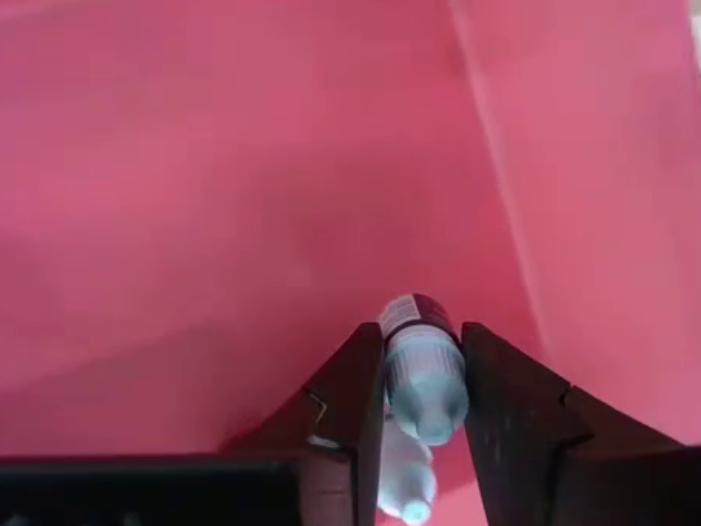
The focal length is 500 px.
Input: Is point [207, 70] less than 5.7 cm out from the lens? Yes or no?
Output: no
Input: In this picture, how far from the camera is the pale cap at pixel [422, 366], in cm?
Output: It's about 9.0 cm away.
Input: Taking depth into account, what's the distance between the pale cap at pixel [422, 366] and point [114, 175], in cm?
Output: 9.2 cm or so.
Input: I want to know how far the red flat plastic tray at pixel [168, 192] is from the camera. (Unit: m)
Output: Depth: 0.132 m.
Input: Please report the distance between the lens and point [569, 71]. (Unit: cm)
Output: Roughly 14.2 cm from the viewpoint.
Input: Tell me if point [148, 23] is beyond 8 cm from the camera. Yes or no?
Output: yes
